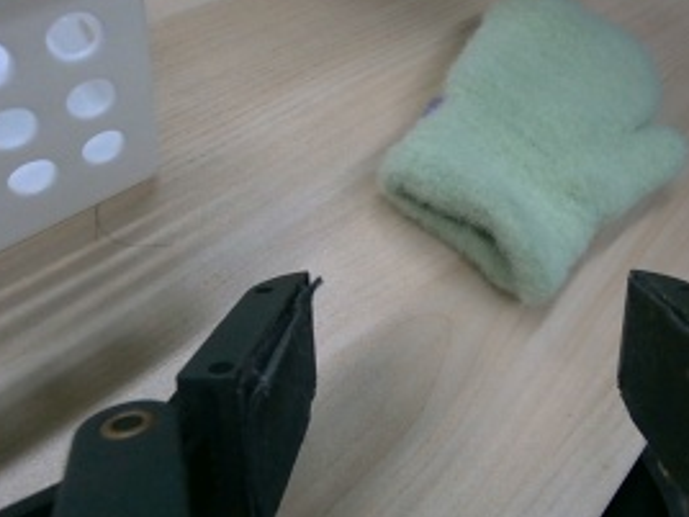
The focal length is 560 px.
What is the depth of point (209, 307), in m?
0.134
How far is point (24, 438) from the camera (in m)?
0.110
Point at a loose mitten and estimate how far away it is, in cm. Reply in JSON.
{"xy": [538, 155], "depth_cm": 17.2}
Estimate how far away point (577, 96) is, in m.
0.185
